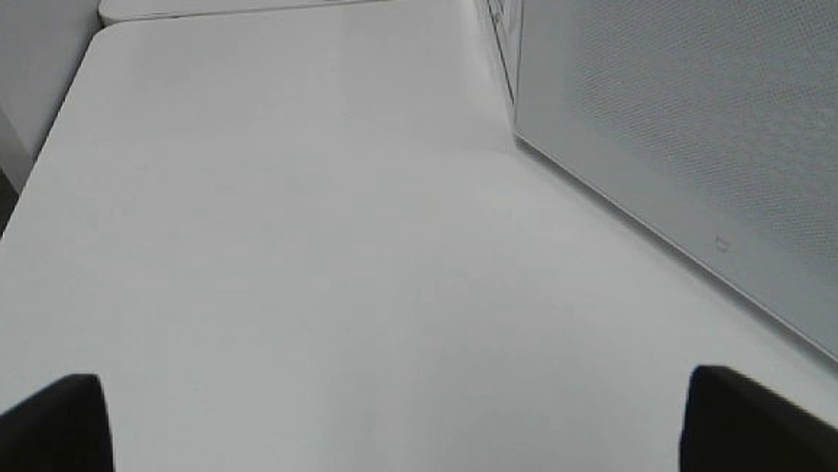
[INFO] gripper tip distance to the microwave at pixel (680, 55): 0.307 metres.
